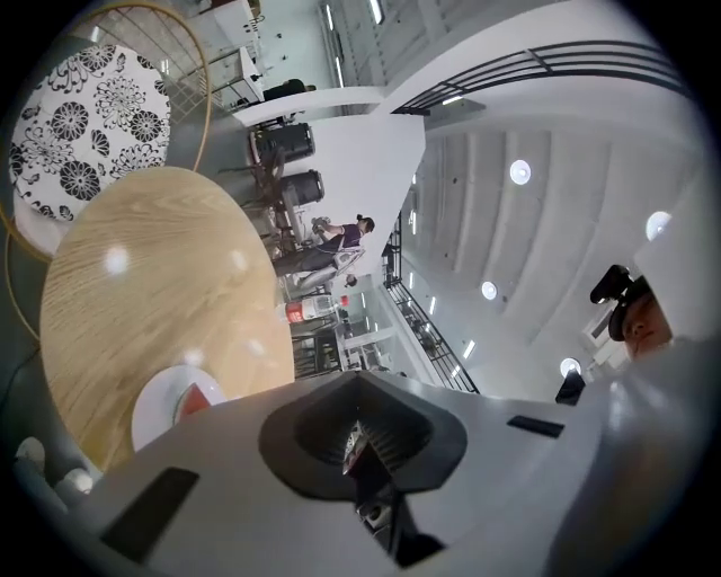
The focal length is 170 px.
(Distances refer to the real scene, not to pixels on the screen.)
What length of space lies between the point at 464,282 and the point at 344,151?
5.056 m

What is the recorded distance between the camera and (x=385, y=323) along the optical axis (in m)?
5.164

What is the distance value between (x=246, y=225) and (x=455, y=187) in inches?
236.37

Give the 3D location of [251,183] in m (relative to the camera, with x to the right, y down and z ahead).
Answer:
(-1.460, -1.473, 1.871)

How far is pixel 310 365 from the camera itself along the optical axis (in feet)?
7.371

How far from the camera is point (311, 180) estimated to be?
243.0 cm

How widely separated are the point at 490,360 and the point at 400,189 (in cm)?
517.4

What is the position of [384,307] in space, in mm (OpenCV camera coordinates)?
(822, 526, 5235)

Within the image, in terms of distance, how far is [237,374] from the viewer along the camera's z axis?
232mm

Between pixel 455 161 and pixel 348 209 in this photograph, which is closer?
pixel 348 209

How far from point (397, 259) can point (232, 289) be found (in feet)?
19.241

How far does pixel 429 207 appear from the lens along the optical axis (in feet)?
17.888

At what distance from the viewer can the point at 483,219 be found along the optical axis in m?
3.907

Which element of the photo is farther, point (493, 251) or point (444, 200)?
point (444, 200)

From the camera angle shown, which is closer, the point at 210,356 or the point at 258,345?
the point at 210,356

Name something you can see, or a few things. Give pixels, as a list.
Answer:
- wedge [198, 398]
- plate [157, 398]

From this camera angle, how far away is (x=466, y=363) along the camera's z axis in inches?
185.73

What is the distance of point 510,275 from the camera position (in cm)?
351.1
